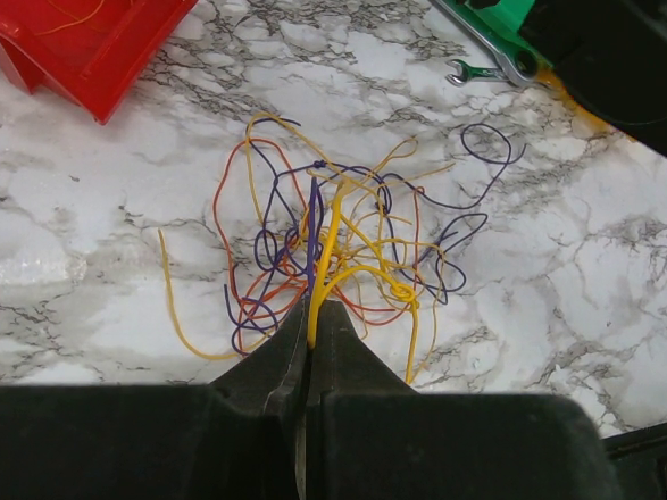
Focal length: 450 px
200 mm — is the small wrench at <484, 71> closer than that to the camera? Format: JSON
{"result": false}
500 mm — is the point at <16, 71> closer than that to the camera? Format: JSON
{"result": true}
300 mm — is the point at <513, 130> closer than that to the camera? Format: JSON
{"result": false}
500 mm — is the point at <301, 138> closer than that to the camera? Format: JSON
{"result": true}
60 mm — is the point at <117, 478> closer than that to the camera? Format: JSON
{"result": true}
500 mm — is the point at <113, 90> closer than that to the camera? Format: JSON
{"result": true}
